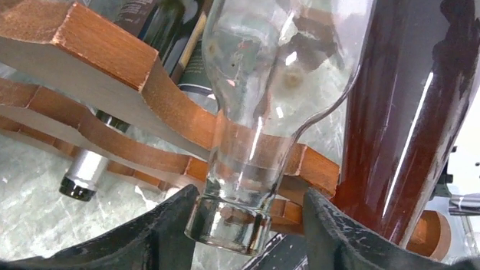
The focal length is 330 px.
- Would moving the gripper 10 cm in its pointing direction leave it still before the black cap at (72, 190)? Yes or no?
- no
- In the left-right direction, how far is the black cap at (72, 190) from the fingers? Use cm. Roughly is fine. Use a full sentence.
- The side-to-side move that centers the gripper on the black cap at (72, 190) is 16 cm to the left.
